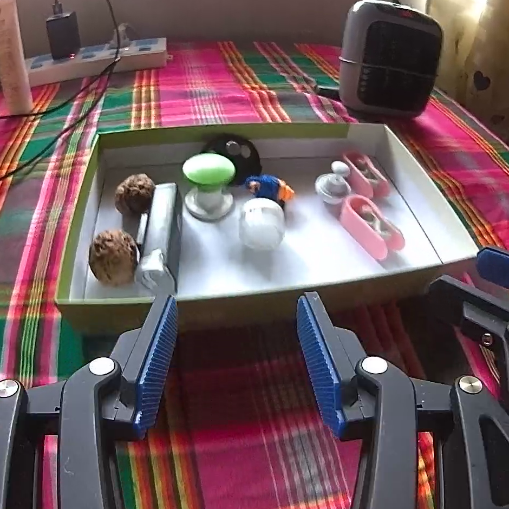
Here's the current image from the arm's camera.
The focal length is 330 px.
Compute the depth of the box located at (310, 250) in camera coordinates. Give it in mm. Looks like 208 mm.
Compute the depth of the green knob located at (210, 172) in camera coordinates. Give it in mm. Looks like 208 mm.
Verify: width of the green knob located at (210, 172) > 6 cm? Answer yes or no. No
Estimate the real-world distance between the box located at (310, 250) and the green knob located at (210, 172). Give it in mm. roughly 80 mm
